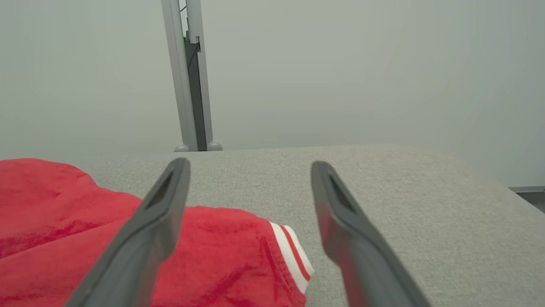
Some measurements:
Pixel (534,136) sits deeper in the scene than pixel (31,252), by fifty-nine centimetres.
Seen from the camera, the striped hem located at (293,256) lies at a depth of twenty-one centimetres.
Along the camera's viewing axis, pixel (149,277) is seven centimetres out.
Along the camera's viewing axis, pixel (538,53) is seventy-three centimetres out.
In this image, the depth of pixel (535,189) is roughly ninety centimetres.
